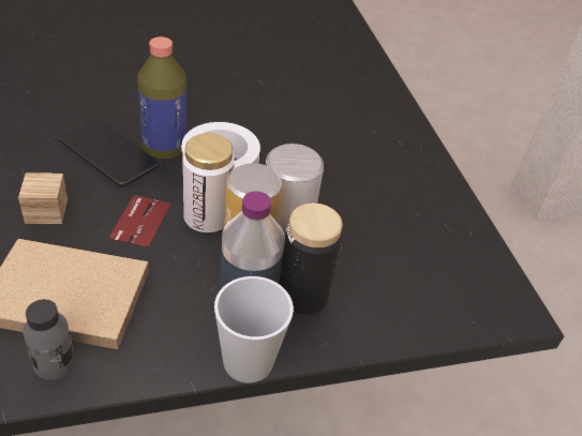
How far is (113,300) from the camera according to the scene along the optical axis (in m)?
0.764

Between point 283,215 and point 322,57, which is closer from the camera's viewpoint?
point 283,215

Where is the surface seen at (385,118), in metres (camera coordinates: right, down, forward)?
(0.159, -0.168, 1.113)

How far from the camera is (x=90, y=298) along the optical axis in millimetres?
763

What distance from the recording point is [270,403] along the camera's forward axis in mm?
1470

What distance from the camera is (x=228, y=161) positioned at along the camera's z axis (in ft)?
2.663

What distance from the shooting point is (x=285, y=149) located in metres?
0.851

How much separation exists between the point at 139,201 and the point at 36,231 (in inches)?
5.46

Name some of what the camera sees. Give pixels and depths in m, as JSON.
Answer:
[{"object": "cup", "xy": [252, 317], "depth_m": 0.742}, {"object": "bottle", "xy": [162, 102], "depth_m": 0.910}, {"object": "block", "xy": [43, 198], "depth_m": 0.834}]

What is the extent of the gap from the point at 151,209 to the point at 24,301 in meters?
0.217

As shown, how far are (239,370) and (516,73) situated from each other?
2.231 metres

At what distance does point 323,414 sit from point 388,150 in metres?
0.684

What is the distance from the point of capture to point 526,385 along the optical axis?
157.3 cm

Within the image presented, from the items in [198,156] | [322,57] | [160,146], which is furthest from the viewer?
[322,57]

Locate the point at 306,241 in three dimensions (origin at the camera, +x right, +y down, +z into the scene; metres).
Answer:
(0.016, 0.025, 0.714)

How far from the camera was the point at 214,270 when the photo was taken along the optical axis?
83.8cm

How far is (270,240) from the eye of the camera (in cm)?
69.8

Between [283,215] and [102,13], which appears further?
[102,13]
